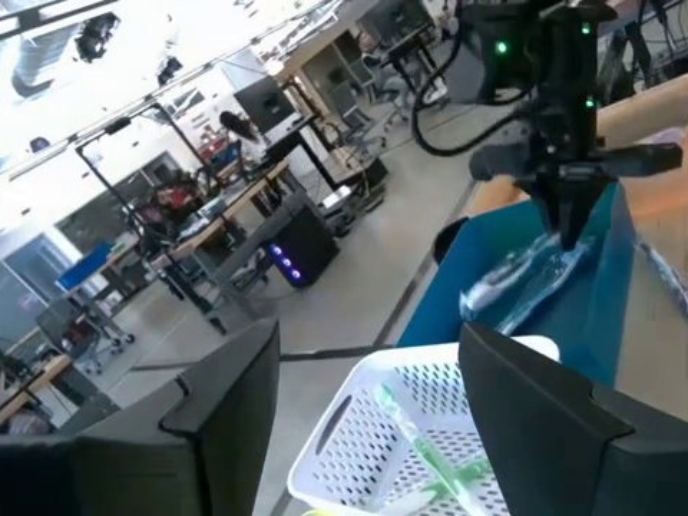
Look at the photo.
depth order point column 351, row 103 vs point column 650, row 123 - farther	point column 351, row 103
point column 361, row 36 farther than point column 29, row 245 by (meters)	0.91
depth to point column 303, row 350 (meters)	2.80
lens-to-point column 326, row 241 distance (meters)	3.82
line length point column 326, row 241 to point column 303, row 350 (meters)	1.23
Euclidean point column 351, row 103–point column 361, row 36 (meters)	0.77
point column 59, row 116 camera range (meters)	4.51
